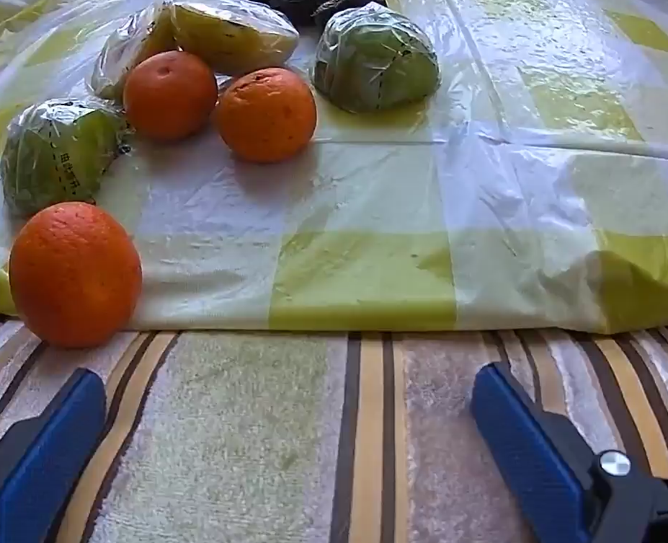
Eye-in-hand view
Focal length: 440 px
Camera distance of the point at [148, 293]? Roughly is fine.

Somewhere near 141 mm.

Camera distance of the point at [107, 15]? Roughly is fine.

Somewhere near 288 mm.

Camera distance of the point at [315, 247]? Roughly is fine.

Somewhere near 148 mm.

Camera distance of the point at [527, 116]? Roughly is fine.

Somewhere near 182 mm.

